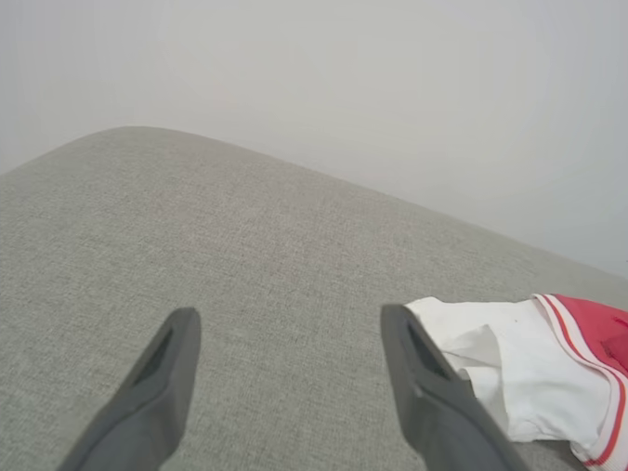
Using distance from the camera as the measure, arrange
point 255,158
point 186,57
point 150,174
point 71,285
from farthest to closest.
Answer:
point 186,57 > point 255,158 > point 150,174 > point 71,285

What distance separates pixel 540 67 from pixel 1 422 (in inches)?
26.47

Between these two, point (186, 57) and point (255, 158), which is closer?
point (255, 158)

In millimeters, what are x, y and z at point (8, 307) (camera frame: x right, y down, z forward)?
(-162, 38, 232)

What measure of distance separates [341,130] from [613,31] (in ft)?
1.174

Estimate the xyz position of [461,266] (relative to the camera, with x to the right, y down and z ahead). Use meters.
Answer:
(0.121, 0.026, 0.379)

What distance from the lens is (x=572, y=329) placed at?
0.315 metres

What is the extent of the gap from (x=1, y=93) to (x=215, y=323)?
764 mm

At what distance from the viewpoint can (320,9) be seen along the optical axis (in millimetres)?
628

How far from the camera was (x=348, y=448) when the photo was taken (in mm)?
209

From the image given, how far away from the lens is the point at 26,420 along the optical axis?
0.602 ft

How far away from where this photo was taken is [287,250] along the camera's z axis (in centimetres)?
33.3

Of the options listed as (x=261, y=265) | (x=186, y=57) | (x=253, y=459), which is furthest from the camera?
(x=186, y=57)

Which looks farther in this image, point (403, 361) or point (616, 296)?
point (616, 296)

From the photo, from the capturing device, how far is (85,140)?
0.460 metres

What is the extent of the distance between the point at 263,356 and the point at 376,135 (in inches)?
20.06

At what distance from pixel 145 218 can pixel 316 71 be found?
0.418 metres

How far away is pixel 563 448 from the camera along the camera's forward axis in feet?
0.782

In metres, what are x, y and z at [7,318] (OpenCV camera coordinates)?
(-0.159, 0.043, 0.226)

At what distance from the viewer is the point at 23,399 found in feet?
0.626

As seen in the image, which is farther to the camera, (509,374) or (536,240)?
(536,240)

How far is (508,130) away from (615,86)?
134 millimetres

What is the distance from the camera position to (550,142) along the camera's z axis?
2.131ft
